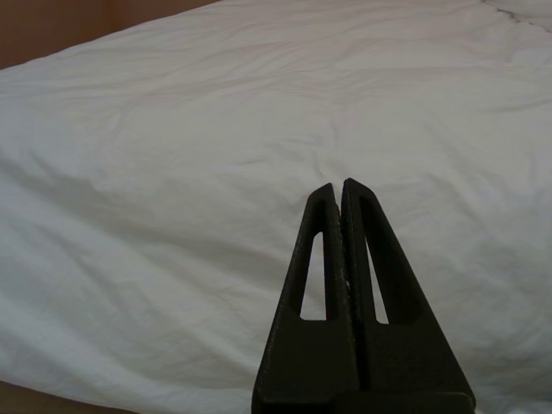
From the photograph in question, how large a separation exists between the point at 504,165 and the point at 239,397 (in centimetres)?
40.8

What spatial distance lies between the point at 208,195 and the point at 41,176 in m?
0.21

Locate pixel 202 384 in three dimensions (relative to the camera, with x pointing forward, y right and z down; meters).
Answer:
(0.496, -0.087, 0.214)

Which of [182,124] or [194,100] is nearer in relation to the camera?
[182,124]

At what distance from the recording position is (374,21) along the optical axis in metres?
1.08

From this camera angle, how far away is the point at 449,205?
0.42 meters

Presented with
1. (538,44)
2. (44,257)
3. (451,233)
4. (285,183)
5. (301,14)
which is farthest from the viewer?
(301,14)

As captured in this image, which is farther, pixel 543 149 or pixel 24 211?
pixel 24 211

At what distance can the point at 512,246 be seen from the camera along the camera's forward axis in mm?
404

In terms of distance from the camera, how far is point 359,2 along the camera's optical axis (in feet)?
4.98

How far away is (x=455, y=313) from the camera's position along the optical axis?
422 millimetres

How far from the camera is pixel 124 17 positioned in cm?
263.8

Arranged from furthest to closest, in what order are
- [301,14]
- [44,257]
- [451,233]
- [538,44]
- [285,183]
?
[301,14] > [538,44] > [44,257] > [285,183] > [451,233]

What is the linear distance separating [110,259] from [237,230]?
0.549 feet

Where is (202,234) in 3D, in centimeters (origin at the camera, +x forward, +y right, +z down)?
(48.1, -8.3, 3.2)

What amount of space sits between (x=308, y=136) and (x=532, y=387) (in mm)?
388

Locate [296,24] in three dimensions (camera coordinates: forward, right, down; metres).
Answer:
(1.100, 0.057, -0.489)

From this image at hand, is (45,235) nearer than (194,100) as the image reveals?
Yes

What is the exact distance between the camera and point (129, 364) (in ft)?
1.65

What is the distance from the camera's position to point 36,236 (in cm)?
51.8

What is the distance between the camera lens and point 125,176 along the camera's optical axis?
49.9 centimetres

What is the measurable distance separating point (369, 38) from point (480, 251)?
626mm

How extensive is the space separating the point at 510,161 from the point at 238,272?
329 millimetres
